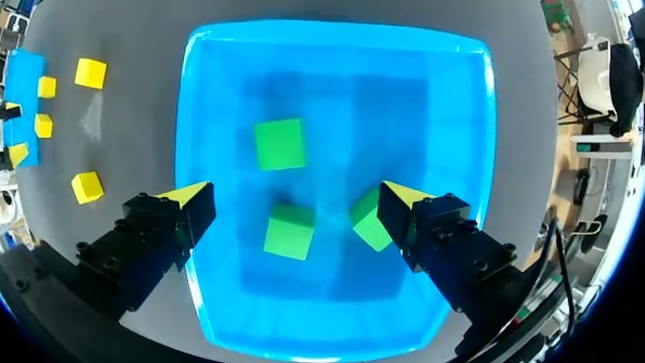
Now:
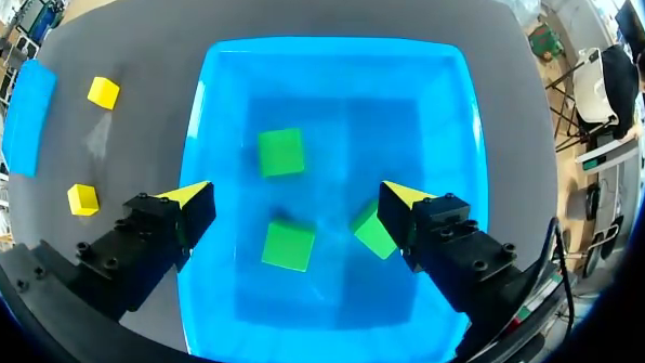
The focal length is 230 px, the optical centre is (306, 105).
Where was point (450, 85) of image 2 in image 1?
[469, 89]
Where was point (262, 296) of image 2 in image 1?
[265, 272]
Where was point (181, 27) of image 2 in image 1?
out of view
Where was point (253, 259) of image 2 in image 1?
[256, 245]
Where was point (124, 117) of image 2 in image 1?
[115, 99]
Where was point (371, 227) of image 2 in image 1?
[370, 223]
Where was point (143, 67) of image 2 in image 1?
[128, 42]
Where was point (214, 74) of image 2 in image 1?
[199, 70]
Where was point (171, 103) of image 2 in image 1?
[160, 82]
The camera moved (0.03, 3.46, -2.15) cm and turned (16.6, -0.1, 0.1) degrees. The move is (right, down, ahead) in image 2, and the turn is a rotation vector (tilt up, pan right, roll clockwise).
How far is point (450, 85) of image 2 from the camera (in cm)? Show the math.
Match in image 1: (469, 89)
Lens distortion: too large to triangulate
Estimated depth ≈ 12.6 cm
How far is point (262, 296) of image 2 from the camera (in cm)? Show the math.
Match in image 1: (265, 272)
Lens distortion: too large to triangulate
Estimated depth ≈ 13.5 cm
